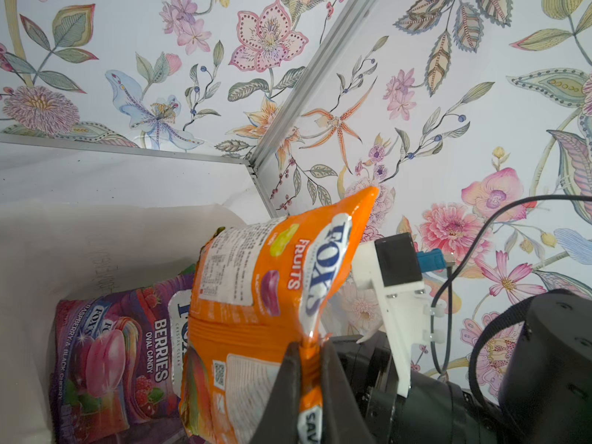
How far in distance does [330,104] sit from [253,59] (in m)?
0.204

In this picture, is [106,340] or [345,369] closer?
[345,369]

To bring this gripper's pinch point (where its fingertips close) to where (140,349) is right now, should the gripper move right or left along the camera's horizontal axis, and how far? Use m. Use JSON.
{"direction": "left", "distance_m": 0.158}

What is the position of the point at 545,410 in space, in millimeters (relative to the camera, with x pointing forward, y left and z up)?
(107, -113, -80)

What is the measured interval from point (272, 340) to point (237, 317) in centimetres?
2.1

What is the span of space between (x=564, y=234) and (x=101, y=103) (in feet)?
2.724

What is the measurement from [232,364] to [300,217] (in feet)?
0.219

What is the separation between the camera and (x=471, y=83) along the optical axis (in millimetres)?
417

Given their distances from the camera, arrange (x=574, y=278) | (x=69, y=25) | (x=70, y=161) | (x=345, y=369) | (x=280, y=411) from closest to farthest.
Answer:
(x=280, y=411)
(x=345, y=369)
(x=574, y=278)
(x=69, y=25)
(x=70, y=161)

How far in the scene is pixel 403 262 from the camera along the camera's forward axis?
15.9cm

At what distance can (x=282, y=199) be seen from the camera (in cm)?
77.4

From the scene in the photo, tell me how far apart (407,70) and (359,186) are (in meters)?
0.244

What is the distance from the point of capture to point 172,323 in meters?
0.270

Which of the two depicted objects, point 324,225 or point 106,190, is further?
point 106,190

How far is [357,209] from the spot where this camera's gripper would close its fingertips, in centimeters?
5.7

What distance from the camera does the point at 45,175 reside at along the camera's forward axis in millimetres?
437

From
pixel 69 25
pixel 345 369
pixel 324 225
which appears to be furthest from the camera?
pixel 69 25

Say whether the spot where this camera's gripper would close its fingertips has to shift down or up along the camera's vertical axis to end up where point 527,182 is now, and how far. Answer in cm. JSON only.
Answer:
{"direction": "up", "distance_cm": 10.8}

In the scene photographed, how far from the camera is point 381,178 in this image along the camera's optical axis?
21.57 inches

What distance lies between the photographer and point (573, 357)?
99 millimetres

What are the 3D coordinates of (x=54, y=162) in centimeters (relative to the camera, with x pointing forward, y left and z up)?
(45.7, 41.6, 9.7)

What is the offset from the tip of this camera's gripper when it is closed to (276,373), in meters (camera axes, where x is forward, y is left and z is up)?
(0.001, 0.012, -0.005)

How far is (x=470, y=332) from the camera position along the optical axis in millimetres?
453

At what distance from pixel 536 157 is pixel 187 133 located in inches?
28.24

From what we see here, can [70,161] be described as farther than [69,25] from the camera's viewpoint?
Yes

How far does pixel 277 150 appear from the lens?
772 mm

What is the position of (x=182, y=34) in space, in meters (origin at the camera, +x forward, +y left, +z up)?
(0.466, 0.207, 0.323)
